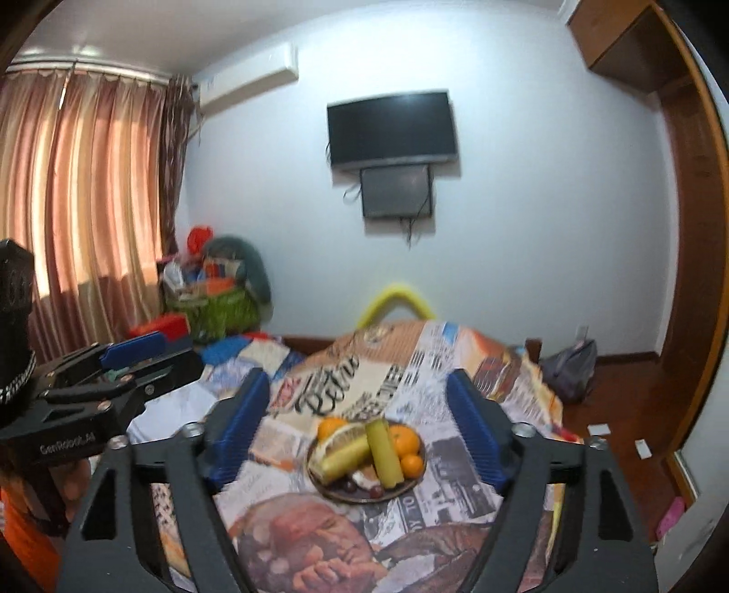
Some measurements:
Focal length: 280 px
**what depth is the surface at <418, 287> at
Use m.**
1.65

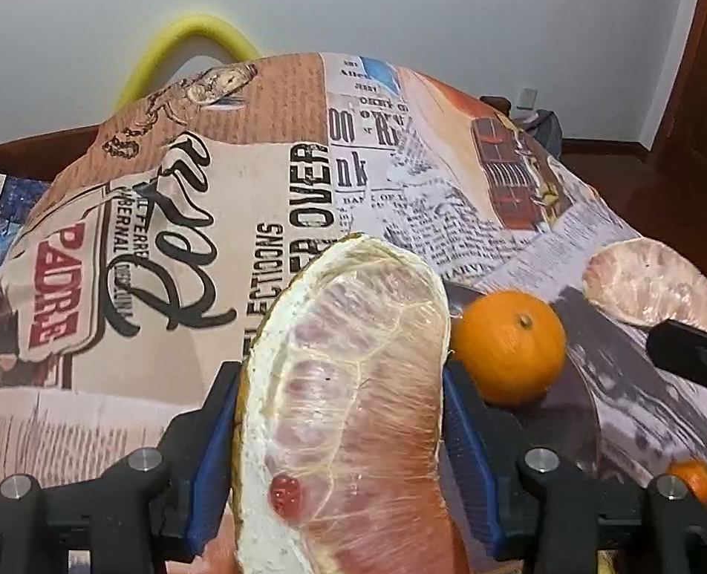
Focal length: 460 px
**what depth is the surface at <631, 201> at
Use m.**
1.75

